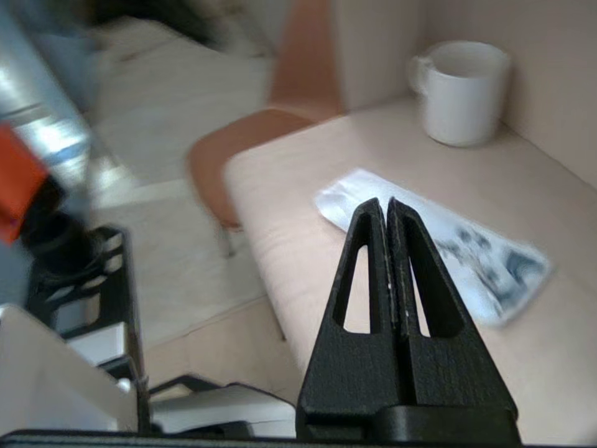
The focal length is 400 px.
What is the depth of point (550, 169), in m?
0.467
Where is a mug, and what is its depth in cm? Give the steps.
Position in the image: (462, 104)
Edges: (447, 144), (463, 41)
Size in the image = √((463 - 447)² + (144 - 41)²) = 104 px
Actual size ≈ 12.6 cm
Distance = focal length · actual size / size in the image = 400 · 12.6 / 104 = 48.5 cm
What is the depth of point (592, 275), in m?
0.364
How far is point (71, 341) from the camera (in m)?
0.547
